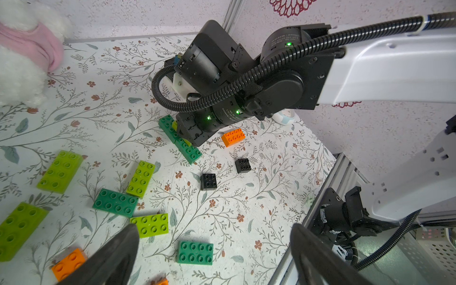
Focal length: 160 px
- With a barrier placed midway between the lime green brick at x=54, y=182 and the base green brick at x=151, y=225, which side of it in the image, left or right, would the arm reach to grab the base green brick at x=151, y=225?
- Right.
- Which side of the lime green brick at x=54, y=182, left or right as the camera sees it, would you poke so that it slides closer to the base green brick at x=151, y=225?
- Left.
